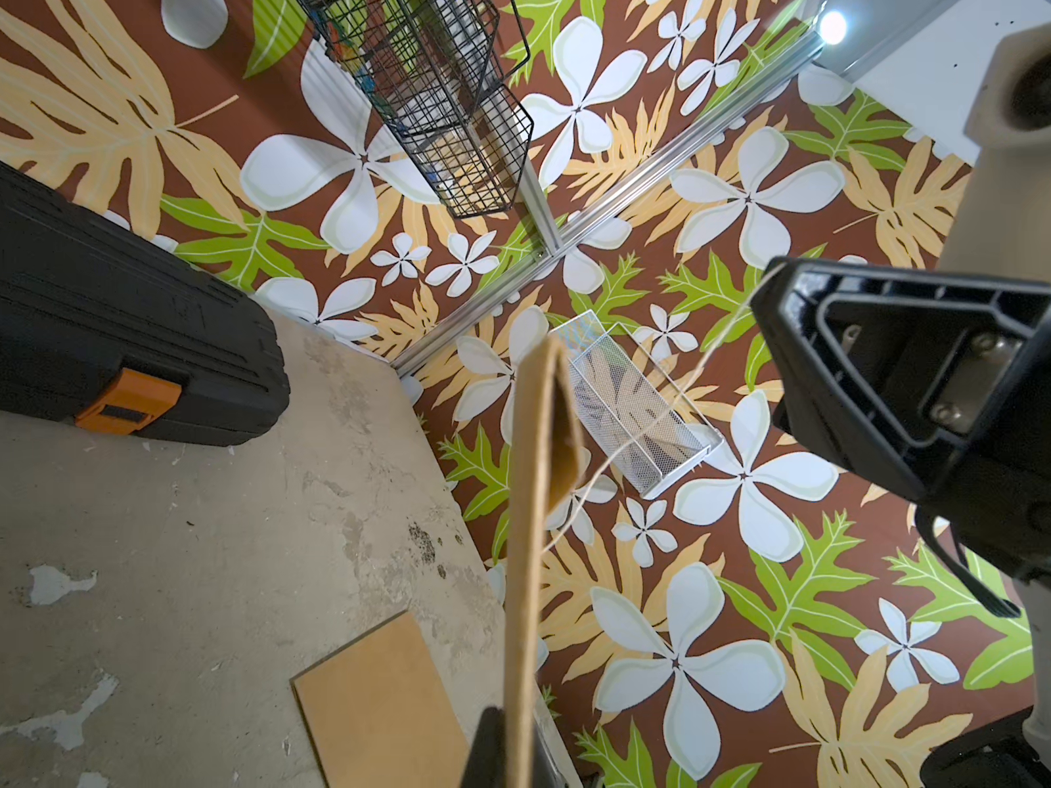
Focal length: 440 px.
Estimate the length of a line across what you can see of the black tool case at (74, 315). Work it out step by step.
True span ≈ 13.7 cm
Opposite edges: (49, 419), (99, 215)
Span in the image = sqrt((99 - 49)^2 + (419 - 215)^2) = 210 px
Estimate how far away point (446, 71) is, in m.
0.477
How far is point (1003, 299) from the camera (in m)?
0.129
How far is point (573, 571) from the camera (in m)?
0.713
